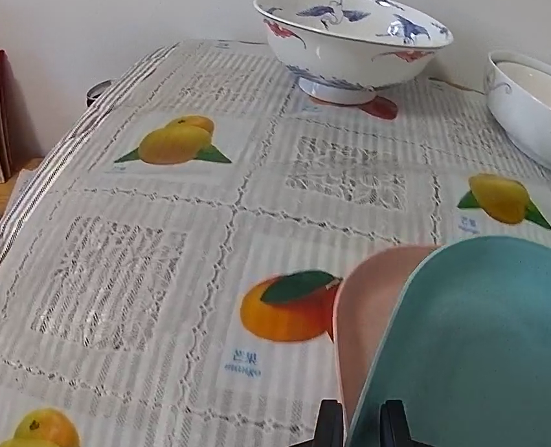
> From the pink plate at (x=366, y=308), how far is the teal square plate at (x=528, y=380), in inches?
Approximately 3.1 inches.
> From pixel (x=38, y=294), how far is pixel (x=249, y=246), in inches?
Approximately 5.0 inches.
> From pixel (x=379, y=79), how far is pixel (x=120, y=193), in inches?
Approximately 8.4 inches.
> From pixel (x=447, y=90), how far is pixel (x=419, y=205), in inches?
Approximately 9.2 inches.
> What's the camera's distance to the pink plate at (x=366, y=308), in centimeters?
Approximately 17.3 centimeters.
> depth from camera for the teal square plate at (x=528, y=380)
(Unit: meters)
Approximately 0.122 meters.
